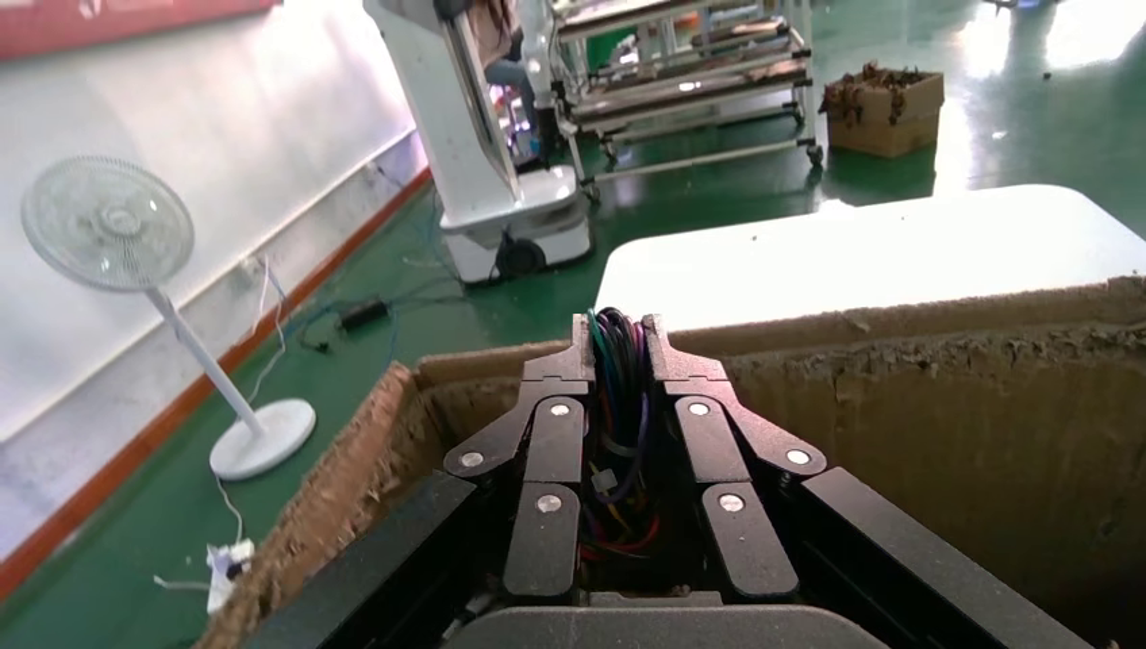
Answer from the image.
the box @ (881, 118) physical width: 1.6 feet.
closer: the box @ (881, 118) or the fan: The fan.
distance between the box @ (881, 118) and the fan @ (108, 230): 9.2 feet.
